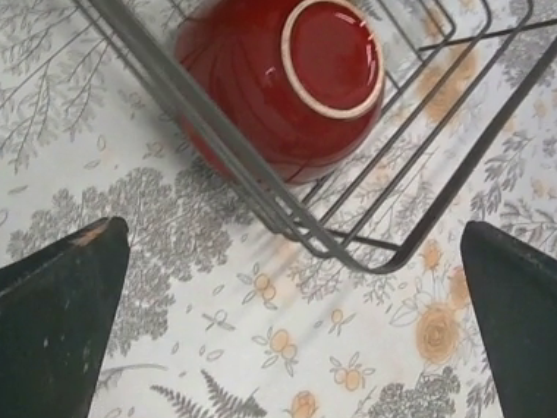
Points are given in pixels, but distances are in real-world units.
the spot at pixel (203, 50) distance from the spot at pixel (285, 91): 0.046 metres
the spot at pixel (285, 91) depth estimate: 0.250 metres
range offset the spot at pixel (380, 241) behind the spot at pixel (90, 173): 0.088 metres
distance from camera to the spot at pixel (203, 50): 0.264 metres
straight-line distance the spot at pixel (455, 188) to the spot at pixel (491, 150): 0.203 metres
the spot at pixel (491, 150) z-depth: 0.445 metres
